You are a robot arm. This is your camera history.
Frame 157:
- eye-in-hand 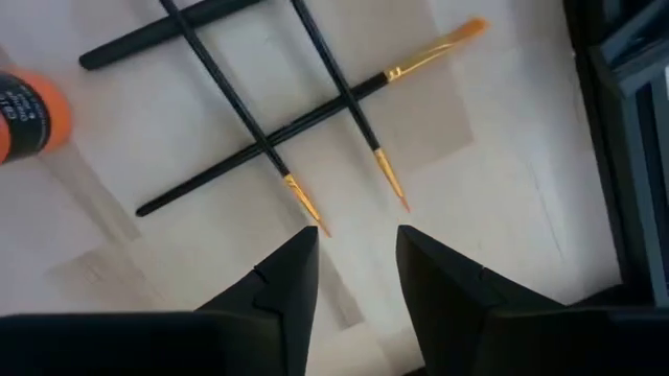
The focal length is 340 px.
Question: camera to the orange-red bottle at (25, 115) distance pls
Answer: Estimated at 121 mm.

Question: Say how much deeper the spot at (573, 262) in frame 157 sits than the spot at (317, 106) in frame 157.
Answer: My estimate is 32 mm.

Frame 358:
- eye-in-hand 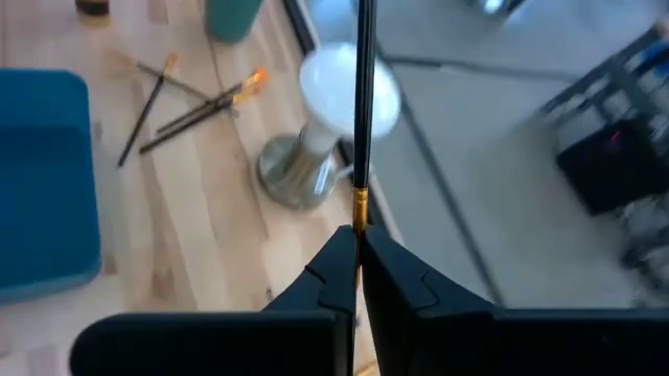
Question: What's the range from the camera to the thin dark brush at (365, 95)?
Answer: Roughly 95 mm.

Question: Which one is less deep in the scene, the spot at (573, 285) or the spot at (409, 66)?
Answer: Going with the spot at (573, 285).

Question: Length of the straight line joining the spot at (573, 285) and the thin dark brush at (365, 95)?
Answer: ~2250 mm

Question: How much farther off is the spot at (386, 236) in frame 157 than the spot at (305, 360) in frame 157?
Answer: Roughly 89 mm farther from the camera.

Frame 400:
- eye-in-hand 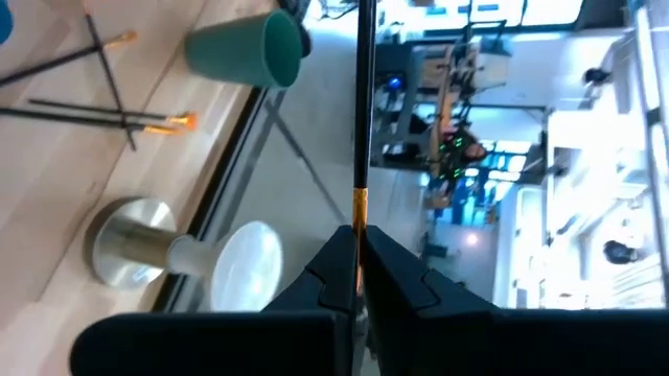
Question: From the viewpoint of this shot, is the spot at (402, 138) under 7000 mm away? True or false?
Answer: true

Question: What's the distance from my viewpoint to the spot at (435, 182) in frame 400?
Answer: 4164 mm.

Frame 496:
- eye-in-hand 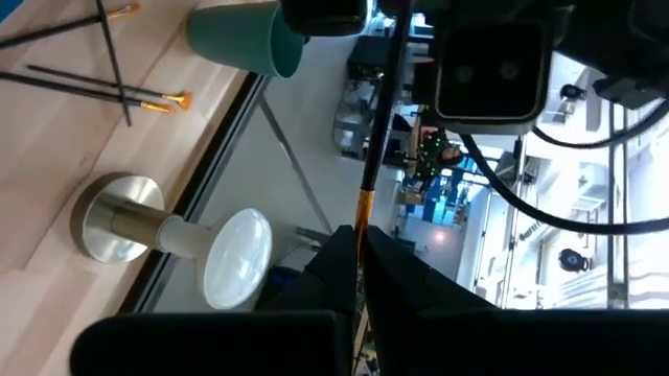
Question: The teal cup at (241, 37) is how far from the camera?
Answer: I'd say 370 mm.

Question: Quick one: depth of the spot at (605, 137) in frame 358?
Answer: Somewhere near 2075 mm.

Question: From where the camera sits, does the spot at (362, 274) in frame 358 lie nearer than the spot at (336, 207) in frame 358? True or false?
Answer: true

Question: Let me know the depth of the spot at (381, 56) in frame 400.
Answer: About 3498 mm.

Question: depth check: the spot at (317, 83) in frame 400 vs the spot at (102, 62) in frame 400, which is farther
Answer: Probably the spot at (317, 83) in frame 400.

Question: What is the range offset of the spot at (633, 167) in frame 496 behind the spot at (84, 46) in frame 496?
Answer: About 2770 mm further away.

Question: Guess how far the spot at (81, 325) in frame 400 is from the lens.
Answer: Around 331 mm.

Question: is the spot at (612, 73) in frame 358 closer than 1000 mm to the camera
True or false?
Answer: false

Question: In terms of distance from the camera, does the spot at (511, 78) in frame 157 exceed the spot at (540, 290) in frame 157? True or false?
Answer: false

